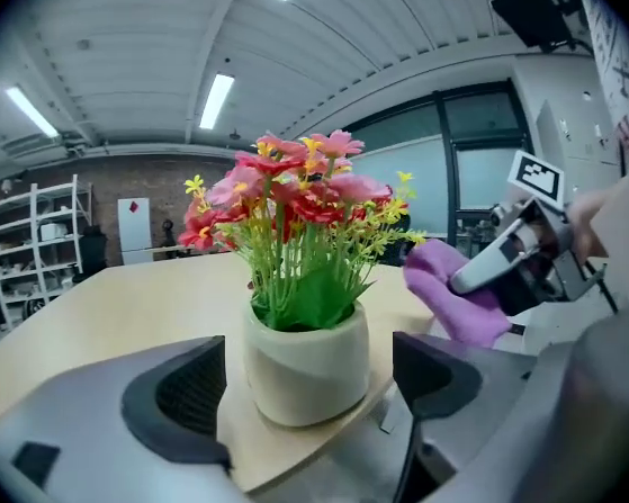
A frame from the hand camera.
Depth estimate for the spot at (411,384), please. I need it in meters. 0.099m
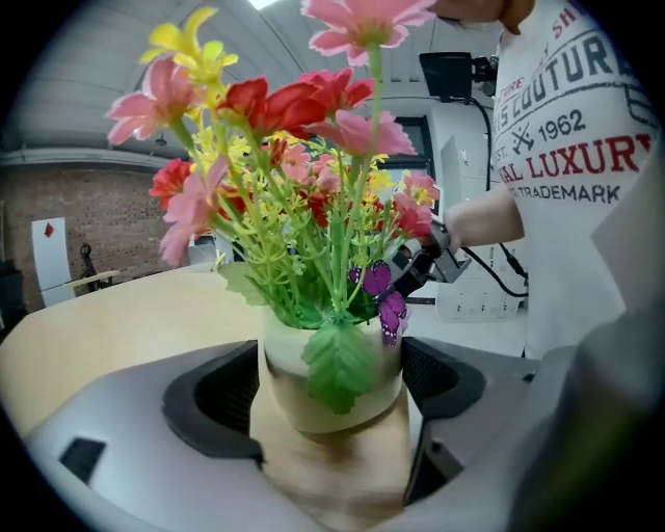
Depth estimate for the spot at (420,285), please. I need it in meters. 0.224m
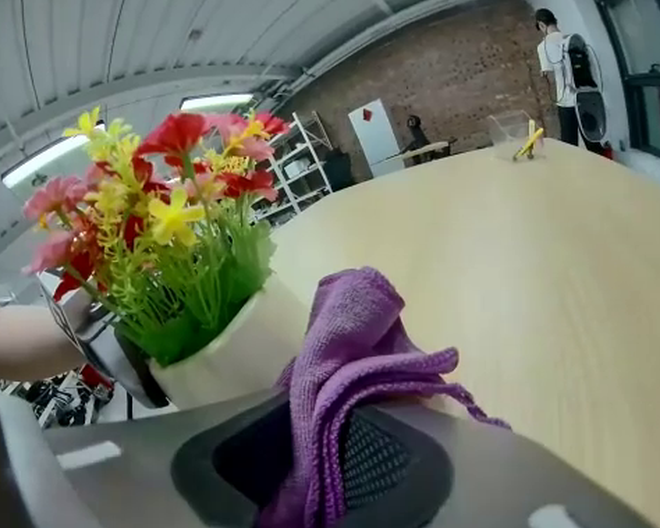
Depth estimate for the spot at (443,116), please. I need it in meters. 2.828m
